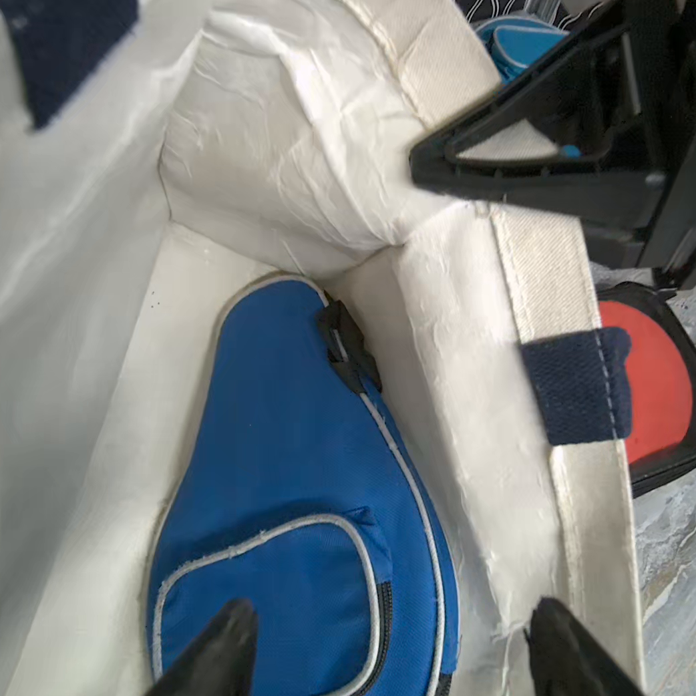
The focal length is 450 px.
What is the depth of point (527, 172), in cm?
15.0
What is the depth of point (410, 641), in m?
0.22
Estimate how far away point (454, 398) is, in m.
0.18
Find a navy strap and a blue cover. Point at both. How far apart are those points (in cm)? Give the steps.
Navy strap: pixel (574, 364), depth ≈ 16.1 cm
Blue cover: pixel (302, 528), depth ≈ 23.7 cm
Gap in the image plane ≈ 13.9 cm
Depth gap = 23.7 - 16.1 = 7.6 cm
Distance = √(gap in the image plane² + depth gap²) = √(13.9² + 7.6²) = 15.8 cm
